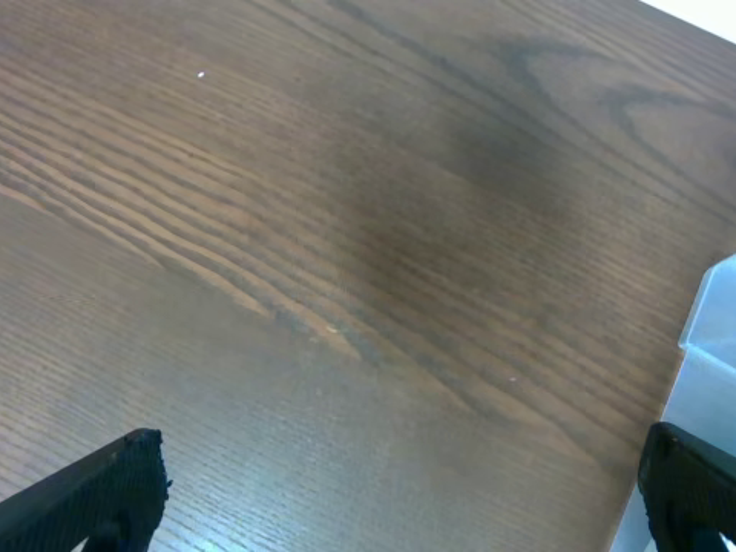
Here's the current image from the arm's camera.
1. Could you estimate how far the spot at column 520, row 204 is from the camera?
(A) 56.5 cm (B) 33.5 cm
(B)
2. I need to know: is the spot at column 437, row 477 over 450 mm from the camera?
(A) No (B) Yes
(A)
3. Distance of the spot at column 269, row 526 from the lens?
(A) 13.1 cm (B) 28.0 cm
(B)
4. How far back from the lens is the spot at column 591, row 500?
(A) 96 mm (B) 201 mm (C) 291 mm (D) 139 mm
(C)
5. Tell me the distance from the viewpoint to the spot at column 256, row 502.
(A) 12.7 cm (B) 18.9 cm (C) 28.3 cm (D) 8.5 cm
(C)
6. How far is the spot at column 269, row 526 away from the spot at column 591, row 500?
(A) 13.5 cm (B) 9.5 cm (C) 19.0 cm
(C)
